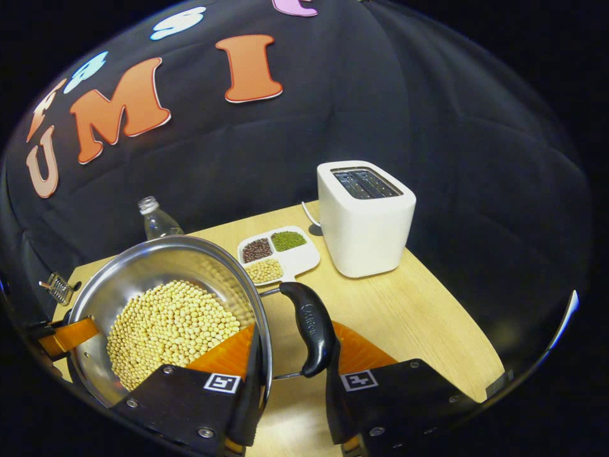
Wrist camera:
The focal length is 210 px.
pixel (429, 201) depth (from camera) (mm) ... 620
camera depth of the white toaster at (365, 216) (mm) ... 256
pixel (330, 115) distance to camera (mm) ... 523
pixel (281, 207) vs pixel (266, 256) depth delta (mm) ... 255
pixel (315, 356)/pixel (431, 105) farther from lens ... pixel (431, 105)
pixel (268, 247) range from camera (mm) ... 424
